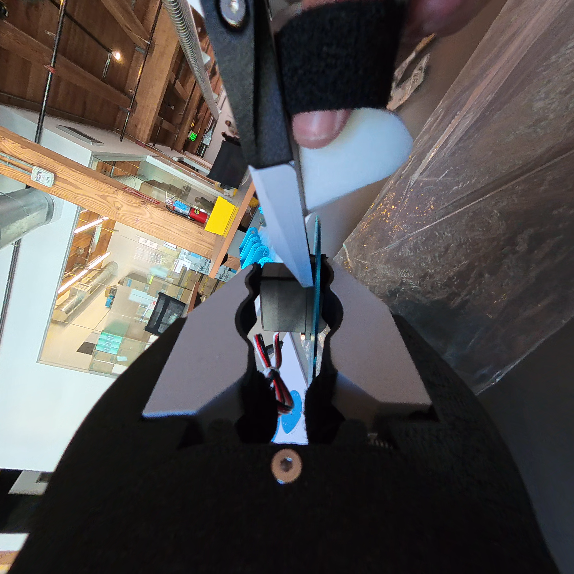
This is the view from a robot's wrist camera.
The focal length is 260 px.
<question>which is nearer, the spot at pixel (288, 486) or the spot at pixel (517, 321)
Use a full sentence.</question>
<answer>The spot at pixel (288, 486) and the spot at pixel (517, 321) differ in depth, and the closer of them is the spot at pixel (288, 486).</answer>
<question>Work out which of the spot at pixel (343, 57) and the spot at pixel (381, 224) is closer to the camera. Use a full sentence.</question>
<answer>In this photo, of the spot at pixel (343, 57) and the spot at pixel (381, 224), the one closer to the camera is the spot at pixel (343, 57).</answer>
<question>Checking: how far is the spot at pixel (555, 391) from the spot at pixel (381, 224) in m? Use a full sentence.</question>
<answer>The spot at pixel (555, 391) and the spot at pixel (381, 224) sit about 0.155 m from each other.</answer>
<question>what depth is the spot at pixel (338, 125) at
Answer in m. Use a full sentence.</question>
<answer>In this image, the depth of the spot at pixel (338, 125) is roughly 0.082 m.</answer>
